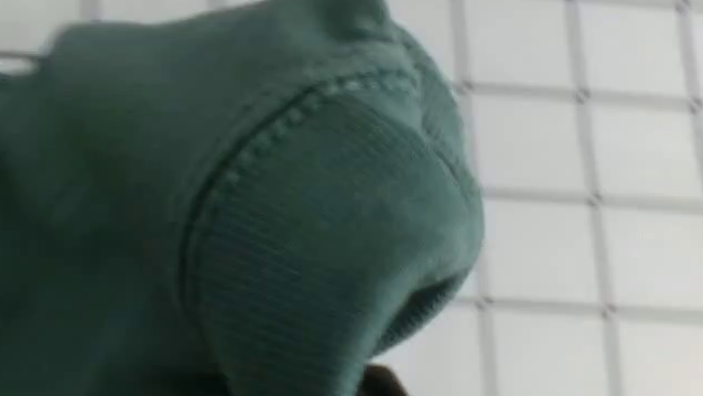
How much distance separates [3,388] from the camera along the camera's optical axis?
1.023 feet

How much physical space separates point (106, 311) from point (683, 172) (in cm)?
22.2

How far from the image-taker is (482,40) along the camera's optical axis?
1.256 ft

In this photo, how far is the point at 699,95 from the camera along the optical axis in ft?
1.30

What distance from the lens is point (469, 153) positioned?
37.5 cm

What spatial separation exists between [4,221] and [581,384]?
0.21 metres

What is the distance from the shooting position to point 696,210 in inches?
15.26

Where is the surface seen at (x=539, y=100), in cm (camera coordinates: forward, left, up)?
(38.3, -7.1, 3.7)

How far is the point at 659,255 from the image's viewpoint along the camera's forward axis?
382 millimetres

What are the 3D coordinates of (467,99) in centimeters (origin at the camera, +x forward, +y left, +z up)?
(37.8, -4.4, 3.7)

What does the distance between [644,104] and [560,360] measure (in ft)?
0.34

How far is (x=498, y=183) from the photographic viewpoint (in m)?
0.38

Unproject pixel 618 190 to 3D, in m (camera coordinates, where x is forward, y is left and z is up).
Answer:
(0.383, -0.100, 0.003)

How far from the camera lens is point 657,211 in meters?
0.39

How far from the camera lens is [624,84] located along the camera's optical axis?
39.0 cm
